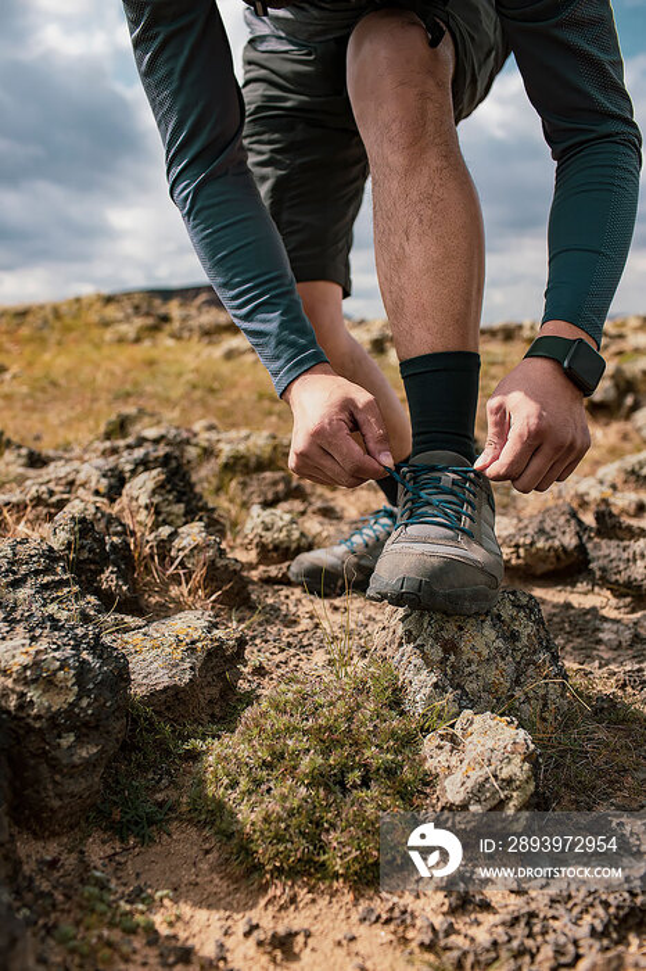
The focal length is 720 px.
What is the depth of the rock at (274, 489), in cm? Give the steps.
Opposite edges: (234, 496), (301, 482)
True size ≈ 35.7 cm
Size in pixels = √((301 − 234)² + (496 − 482)²) = 68 px
Distance from the camera = focal length × true size / size in pixels = 720 × 35.7 / 68 = 378.0 cm
